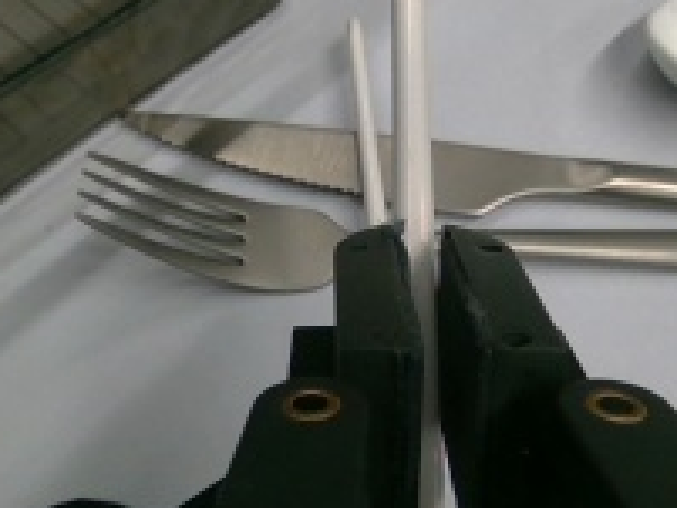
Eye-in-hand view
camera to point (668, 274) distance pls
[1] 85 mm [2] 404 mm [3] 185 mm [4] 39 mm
[3] 185 mm

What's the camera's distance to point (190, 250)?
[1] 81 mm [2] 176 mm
[2] 176 mm

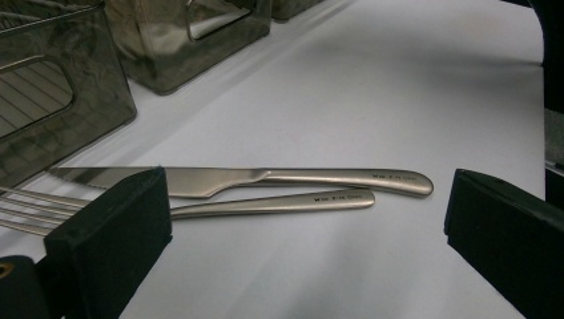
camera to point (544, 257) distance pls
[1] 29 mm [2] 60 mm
[2] 60 mm

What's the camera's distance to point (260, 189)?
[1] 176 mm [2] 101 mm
[1] 176 mm

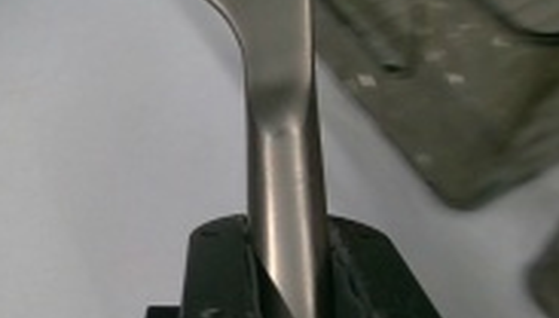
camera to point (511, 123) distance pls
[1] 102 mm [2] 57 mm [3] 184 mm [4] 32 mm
[3] 184 mm

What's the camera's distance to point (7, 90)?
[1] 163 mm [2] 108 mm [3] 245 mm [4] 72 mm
[3] 245 mm

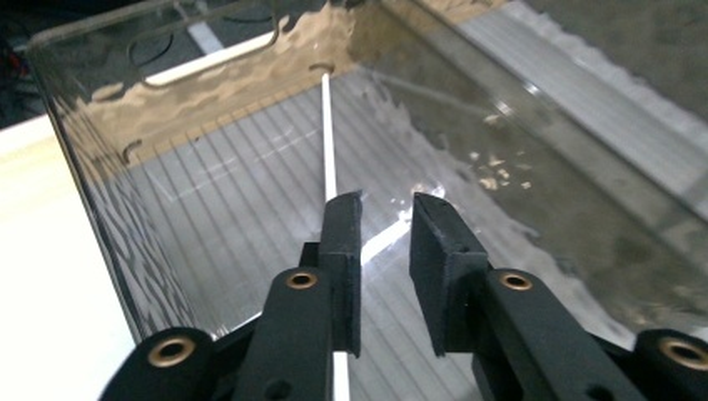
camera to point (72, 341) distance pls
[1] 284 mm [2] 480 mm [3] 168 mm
[3] 168 mm

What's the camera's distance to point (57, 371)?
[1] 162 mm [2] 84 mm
[1] 162 mm

